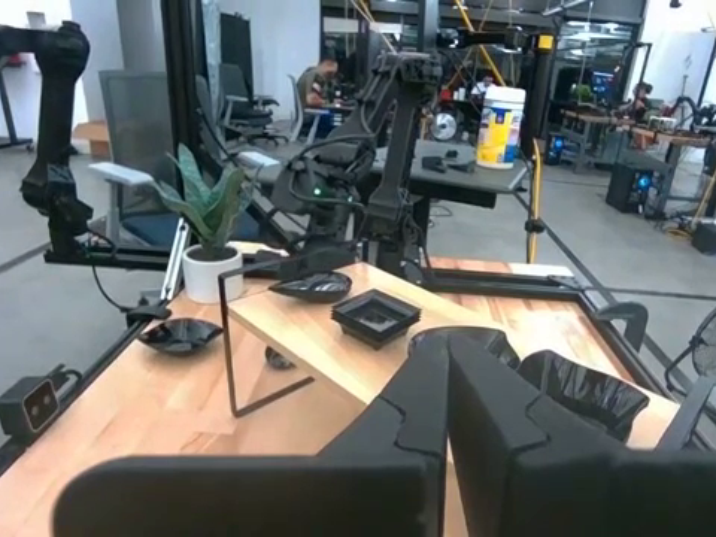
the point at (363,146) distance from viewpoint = 700 millimetres
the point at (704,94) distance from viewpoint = 4264 millimetres
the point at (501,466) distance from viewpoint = 65 millimetres
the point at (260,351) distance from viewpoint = 688 millimetres
